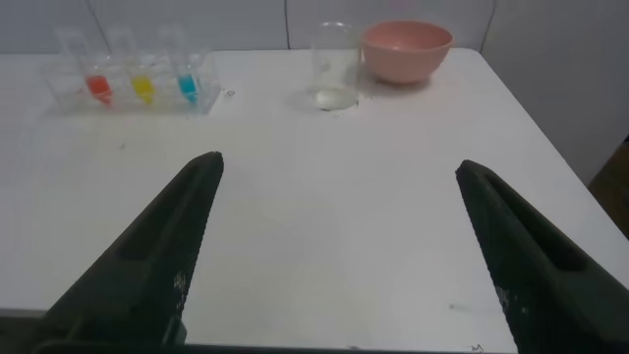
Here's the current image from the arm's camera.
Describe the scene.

A white tabletop stands against a pale wall, with two dark gripper fingers reaching in from the bottom corners. At the back are a clear rack of tubes with colored contents, a clear glass container and a rounded bowl. The middle of the table is mostly empty.

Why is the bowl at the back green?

The bowl at the back is actually pink, not green.

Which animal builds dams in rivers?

The beaver

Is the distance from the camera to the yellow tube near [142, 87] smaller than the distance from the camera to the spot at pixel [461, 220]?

no

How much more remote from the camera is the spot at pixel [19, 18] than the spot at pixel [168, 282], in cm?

around 58.6 centimetres

